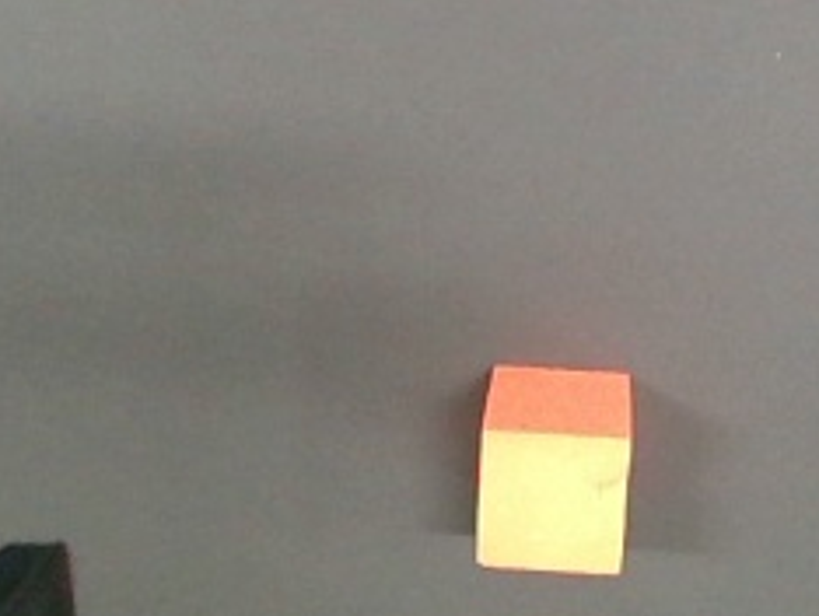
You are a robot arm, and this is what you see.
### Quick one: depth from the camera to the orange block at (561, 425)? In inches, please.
22 inches.

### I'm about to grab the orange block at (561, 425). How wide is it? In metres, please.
About 0.06 metres, judging by the image.

